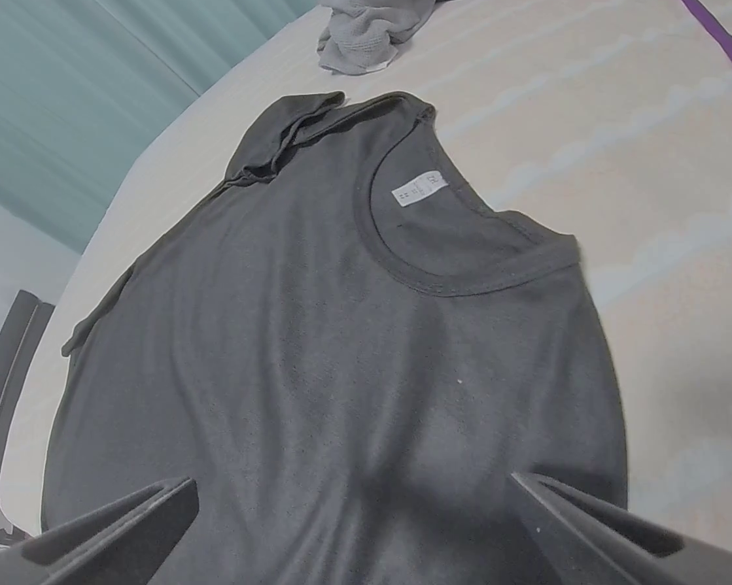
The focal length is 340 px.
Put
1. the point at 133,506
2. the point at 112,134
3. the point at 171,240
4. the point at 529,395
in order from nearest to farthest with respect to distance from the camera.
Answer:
the point at 133,506 → the point at 529,395 → the point at 171,240 → the point at 112,134

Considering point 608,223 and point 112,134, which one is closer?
point 608,223

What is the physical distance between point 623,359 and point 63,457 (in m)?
0.551

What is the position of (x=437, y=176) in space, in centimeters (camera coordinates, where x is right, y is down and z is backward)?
(4.5, -7.2, -20.5)

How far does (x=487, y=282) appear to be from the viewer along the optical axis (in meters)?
0.153

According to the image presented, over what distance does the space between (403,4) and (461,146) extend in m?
0.293

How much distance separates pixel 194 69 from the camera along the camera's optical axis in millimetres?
1306

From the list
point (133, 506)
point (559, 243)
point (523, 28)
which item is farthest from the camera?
point (523, 28)

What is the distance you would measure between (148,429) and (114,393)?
0.106 metres

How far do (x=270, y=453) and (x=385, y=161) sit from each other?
0.206m

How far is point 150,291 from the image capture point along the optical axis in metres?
0.360

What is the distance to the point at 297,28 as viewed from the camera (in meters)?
0.827

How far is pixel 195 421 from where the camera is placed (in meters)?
0.207

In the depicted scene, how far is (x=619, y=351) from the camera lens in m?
0.109

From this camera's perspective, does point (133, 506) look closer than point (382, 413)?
Yes

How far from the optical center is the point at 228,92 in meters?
0.783

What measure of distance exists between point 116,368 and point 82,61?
1.789 metres

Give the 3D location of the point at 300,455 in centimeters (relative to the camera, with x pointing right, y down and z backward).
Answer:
(-3.2, 8.1, -15.6)

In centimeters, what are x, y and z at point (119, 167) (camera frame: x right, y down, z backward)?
(-141.3, -75.2, -161.7)

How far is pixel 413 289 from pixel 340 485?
100 millimetres

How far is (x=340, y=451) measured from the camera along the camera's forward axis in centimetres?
14.7

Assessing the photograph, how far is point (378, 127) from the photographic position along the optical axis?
0.267 meters

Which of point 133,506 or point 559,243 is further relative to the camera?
point 559,243
